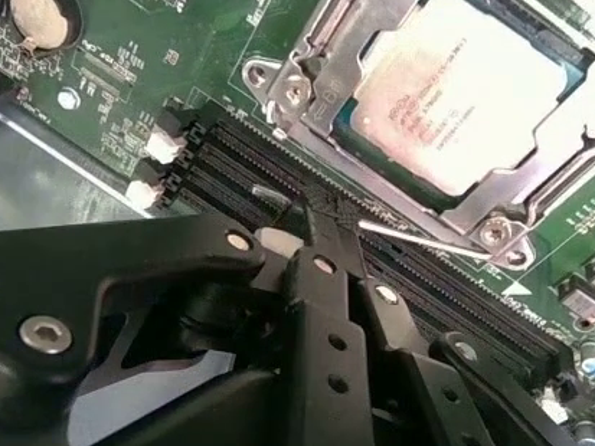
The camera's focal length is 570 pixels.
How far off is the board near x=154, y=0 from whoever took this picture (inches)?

6.5 in

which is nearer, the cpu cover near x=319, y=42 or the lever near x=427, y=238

the cpu cover

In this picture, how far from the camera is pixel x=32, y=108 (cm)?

20.0 cm

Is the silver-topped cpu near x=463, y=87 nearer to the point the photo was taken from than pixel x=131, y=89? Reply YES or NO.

YES

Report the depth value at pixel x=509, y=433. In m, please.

0.101 m

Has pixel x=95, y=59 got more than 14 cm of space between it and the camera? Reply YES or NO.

YES

